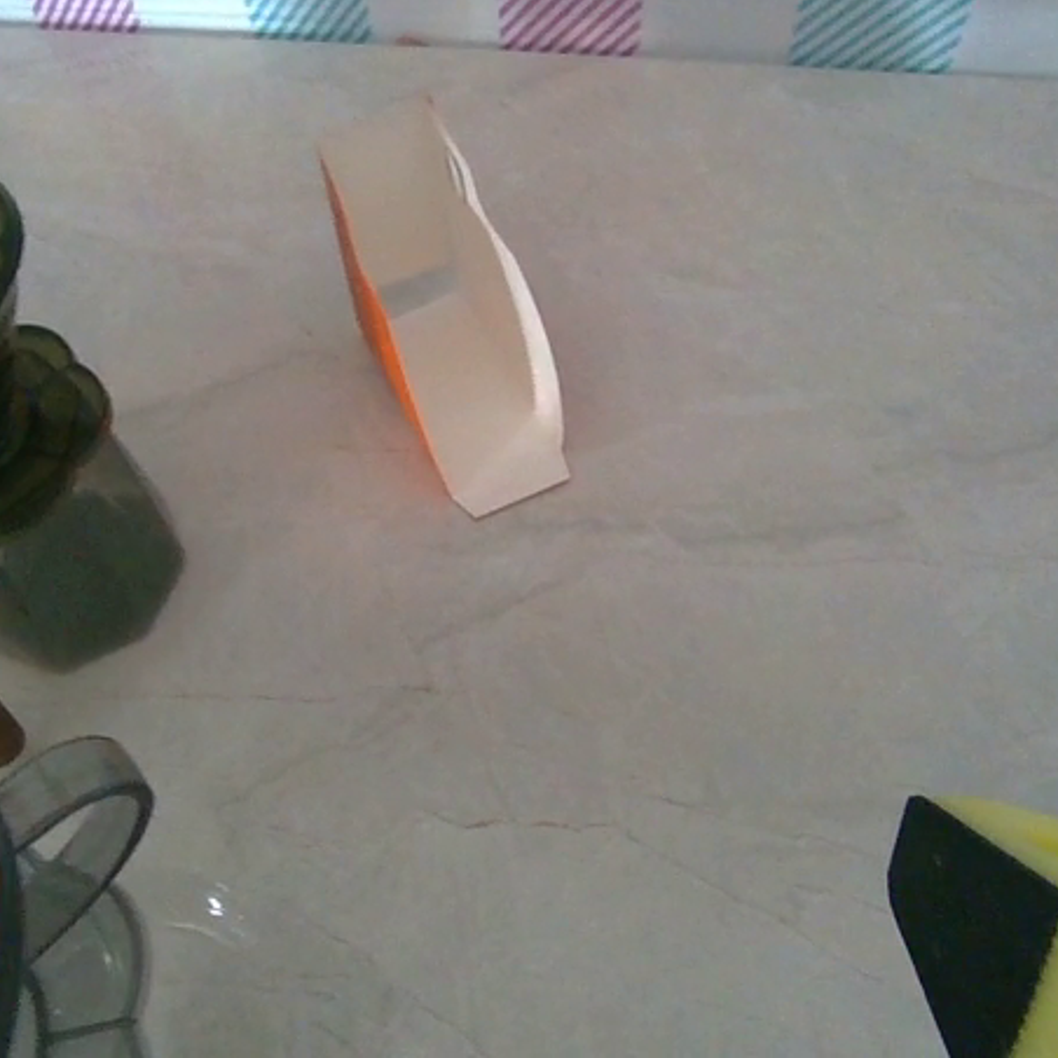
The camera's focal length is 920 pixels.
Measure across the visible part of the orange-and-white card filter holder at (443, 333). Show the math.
True size ~ 16.9 cm
Edge pixels: (352, 124), (536, 493)
Size in the image = sqrt((536 - 352)**2 + (493 - 124)**2) = 412 px
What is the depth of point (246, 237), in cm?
50.8
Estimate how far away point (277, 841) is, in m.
0.32
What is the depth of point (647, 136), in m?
0.52
